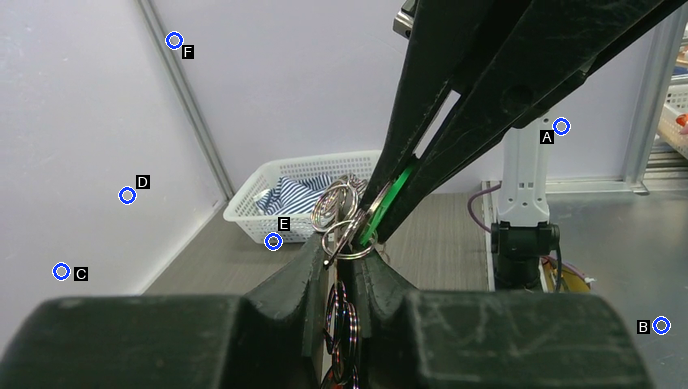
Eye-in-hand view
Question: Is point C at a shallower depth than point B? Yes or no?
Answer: no

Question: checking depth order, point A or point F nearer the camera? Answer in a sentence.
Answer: Point A is closer.

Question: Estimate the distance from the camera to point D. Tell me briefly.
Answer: Close to 766 mm.

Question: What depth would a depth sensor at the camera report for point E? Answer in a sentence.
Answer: I'd estimate 798 mm.

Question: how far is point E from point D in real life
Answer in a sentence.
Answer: I get 335 mm.

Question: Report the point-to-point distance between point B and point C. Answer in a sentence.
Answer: They're about 971 mm apart.

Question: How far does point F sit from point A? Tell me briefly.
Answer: Approximately 907 mm.

